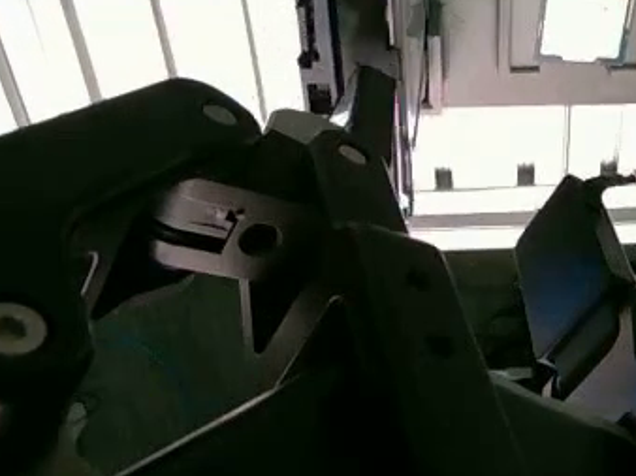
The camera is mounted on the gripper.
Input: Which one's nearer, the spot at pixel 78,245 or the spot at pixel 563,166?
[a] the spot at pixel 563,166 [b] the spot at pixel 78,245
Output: [b] the spot at pixel 78,245
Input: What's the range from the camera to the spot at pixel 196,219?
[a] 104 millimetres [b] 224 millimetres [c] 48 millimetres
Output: [a] 104 millimetres
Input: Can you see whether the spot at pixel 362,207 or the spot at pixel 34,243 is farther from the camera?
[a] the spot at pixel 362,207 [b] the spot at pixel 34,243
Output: [a] the spot at pixel 362,207
